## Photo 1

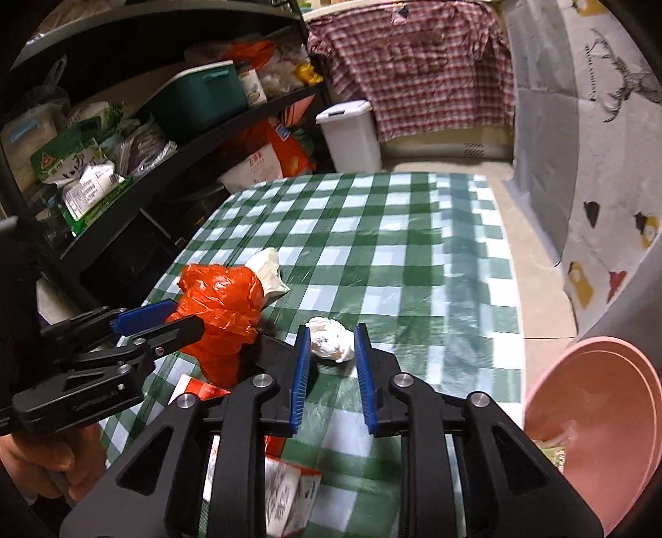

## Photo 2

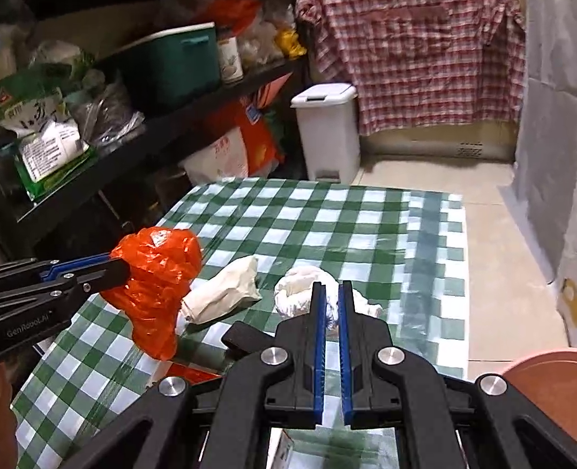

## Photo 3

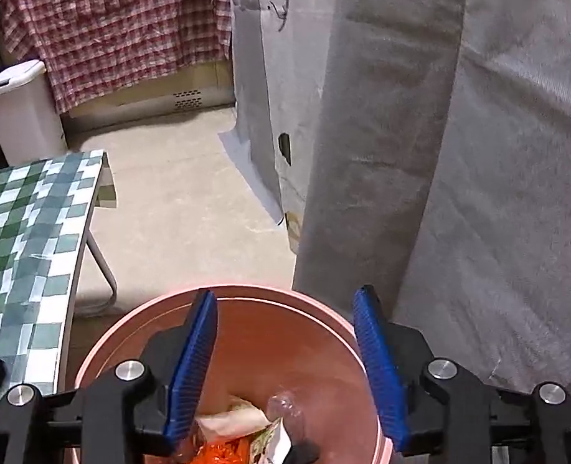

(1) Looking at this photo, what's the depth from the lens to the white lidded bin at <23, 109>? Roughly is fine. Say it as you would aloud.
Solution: Eighty-eight centimetres
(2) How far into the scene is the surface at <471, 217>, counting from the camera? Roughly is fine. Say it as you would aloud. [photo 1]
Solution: Twenty-seven centimetres
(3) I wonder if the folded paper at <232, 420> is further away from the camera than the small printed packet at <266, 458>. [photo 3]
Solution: Yep
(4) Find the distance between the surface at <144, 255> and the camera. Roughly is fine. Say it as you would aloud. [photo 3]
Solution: Eighty centimetres
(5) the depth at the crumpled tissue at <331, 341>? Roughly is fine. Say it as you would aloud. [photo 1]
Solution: Eighteen centimetres
